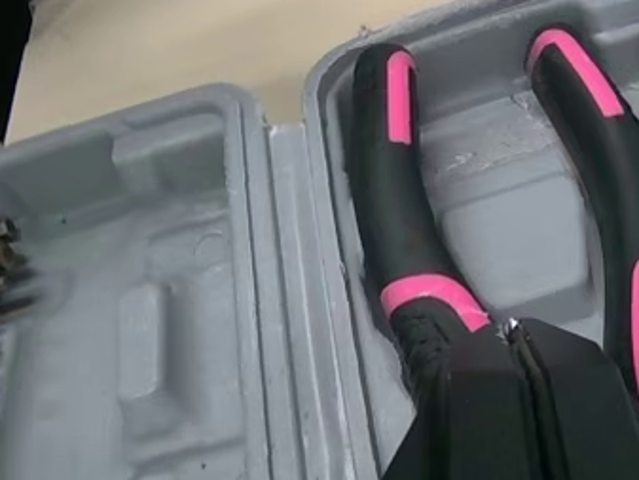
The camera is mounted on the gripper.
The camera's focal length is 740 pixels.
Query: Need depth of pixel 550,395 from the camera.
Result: 6.8 cm
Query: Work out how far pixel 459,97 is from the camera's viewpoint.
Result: 16.8 cm
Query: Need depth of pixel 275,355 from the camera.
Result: 12.5 cm
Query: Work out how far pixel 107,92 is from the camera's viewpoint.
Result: 22.9 cm
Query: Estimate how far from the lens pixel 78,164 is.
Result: 17.3 cm
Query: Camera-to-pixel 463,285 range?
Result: 11.9 cm
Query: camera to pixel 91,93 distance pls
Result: 23.1 cm
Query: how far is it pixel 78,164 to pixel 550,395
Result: 13.2 cm
